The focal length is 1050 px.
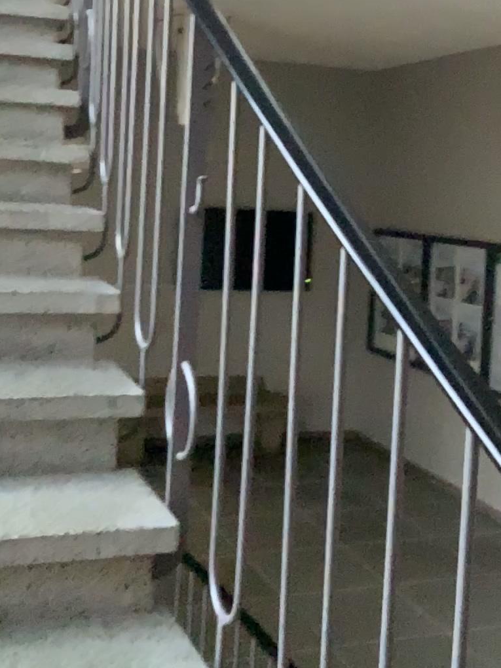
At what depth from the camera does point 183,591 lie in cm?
192

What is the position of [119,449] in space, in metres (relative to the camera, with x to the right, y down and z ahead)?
(-0.26, 0.23, 2.18)

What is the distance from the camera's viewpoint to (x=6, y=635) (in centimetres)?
176

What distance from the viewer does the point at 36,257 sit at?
251 cm

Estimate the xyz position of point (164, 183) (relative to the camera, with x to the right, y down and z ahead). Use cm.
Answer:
(-18, -31, 217)

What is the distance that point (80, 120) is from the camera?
3307mm

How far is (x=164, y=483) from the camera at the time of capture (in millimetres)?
2041

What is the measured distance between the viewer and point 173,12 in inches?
85.5

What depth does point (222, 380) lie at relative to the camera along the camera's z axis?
5.67ft

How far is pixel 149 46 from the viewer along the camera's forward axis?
7.23 ft

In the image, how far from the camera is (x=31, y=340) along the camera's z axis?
232cm
